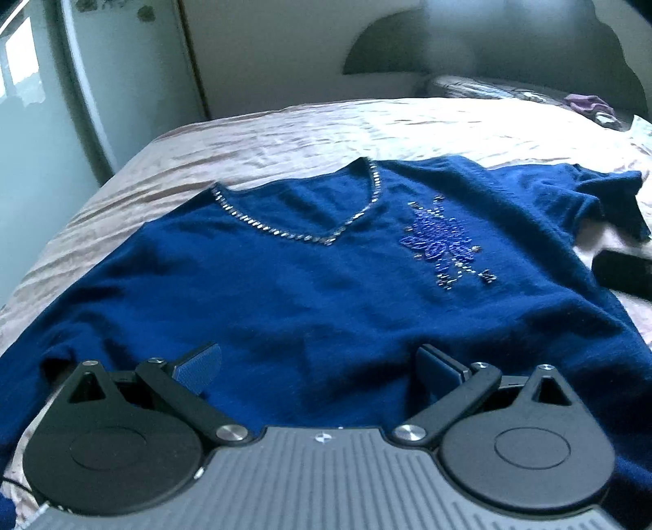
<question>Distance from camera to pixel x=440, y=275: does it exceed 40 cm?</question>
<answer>No</answer>
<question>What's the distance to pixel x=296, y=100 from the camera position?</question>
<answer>132.3 cm</answer>
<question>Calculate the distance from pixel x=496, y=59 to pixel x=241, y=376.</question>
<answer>164.8 cm</answer>
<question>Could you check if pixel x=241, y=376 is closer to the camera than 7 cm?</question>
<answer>No</answer>
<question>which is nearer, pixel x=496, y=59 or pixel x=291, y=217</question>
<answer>Pixel x=291, y=217</answer>
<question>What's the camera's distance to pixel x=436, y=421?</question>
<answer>6.6 cm</answer>
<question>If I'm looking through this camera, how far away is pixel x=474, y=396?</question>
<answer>7.4 cm</answer>
